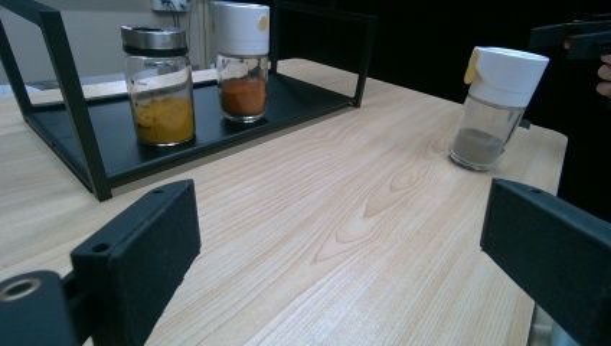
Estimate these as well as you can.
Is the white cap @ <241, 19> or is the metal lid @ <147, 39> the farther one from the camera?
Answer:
the white cap
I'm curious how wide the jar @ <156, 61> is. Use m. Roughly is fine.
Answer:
0.06 meters
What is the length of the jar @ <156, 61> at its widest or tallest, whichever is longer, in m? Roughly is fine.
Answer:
0.11 meters
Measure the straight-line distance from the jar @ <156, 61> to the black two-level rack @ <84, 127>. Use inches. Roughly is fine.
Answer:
4 inches
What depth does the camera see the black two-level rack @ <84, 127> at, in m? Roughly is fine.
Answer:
0.23 meters
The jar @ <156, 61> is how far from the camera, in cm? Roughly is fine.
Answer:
29 centimeters
